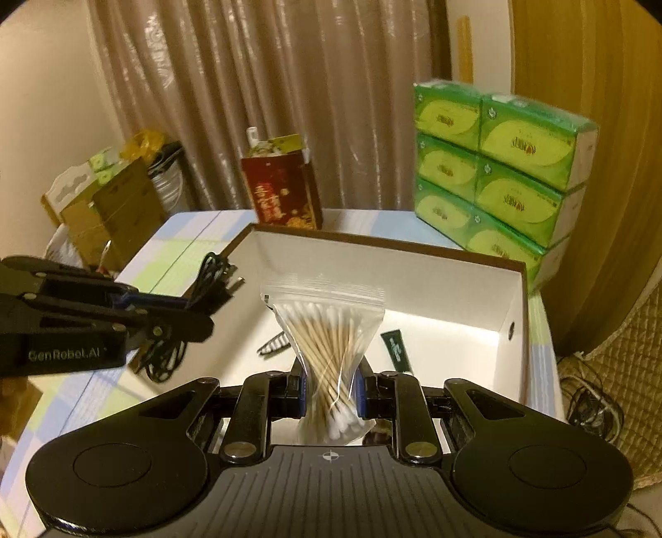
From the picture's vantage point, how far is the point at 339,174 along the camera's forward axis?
156.6 centimetres

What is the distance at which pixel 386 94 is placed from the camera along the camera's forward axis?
3.987 ft

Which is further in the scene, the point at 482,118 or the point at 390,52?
the point at 390,52

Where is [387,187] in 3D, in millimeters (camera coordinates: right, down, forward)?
(303, -522, 1563)

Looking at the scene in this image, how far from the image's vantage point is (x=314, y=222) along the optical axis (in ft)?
1.887

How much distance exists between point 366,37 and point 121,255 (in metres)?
1.458

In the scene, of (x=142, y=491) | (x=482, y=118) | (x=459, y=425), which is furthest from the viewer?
(x=482, y=118)

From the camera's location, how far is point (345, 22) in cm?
98.0

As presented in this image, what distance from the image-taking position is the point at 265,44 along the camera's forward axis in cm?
109.9

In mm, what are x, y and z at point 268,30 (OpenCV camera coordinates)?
(-287, -1186, 1052)

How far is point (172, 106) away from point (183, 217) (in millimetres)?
1131

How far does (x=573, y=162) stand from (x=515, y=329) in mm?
216

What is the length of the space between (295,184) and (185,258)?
0.301m

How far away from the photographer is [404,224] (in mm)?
633

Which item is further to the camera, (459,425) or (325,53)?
(325,53)

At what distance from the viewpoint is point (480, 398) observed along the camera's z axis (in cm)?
7.7

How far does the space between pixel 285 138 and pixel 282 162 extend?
0.061 m

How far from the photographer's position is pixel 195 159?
5.151 ft

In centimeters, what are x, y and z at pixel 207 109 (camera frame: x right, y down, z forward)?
(-64.9, -93.4, 135.5)

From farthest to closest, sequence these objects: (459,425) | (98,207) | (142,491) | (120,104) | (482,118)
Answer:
(120,104)
(98,207)
(482,118)
(459,425)
(142,491)

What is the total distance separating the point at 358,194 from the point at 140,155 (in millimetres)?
1228

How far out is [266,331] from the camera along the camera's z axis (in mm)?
447

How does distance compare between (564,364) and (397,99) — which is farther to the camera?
(397,99)
